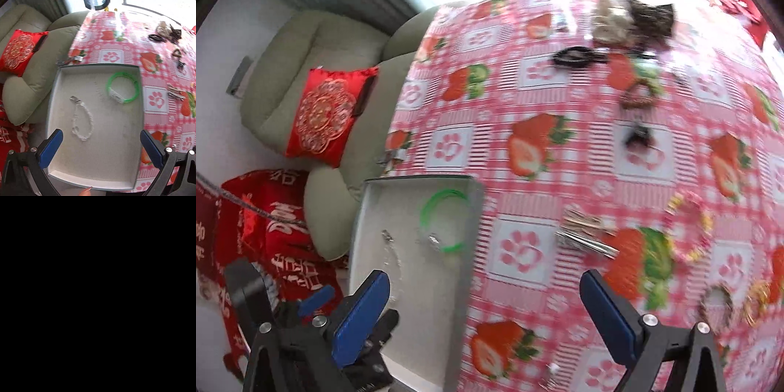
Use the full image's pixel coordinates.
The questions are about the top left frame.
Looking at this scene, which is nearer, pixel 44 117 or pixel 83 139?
pixel 83 139

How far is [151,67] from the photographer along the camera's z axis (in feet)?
0.760

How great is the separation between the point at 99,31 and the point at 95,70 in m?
0.213

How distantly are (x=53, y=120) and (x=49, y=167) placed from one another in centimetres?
12.7

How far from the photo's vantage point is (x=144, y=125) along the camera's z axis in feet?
0.625

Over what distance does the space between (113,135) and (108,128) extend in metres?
0.020

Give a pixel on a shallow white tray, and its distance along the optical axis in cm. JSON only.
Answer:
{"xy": [58, 96], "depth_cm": 23.0}

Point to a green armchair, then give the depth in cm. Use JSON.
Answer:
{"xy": [29, 81], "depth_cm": 42.7}

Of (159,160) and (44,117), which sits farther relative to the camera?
(44,117)

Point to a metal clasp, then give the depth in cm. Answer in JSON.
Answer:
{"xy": [75, 99], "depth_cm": 22.8}

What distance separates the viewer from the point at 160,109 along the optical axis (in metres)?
0.194

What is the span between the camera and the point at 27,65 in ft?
1.583

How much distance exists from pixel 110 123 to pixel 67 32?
1.956 feet

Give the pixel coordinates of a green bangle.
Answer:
[123, 89]

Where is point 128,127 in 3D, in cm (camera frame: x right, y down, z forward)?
(6.7, 6.5, 19.1)

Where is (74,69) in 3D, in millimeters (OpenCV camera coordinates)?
(-63, -76, 238)

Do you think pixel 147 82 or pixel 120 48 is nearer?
pixel 147 82

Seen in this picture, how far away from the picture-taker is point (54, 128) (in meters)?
0.207

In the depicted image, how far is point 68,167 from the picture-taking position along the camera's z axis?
18.0 centimetres

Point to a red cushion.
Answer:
(19, 51)

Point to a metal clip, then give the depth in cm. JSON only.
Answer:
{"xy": [70, 60], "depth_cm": 28.0}

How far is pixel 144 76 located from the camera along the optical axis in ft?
0.743

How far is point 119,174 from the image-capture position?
0.160 meters
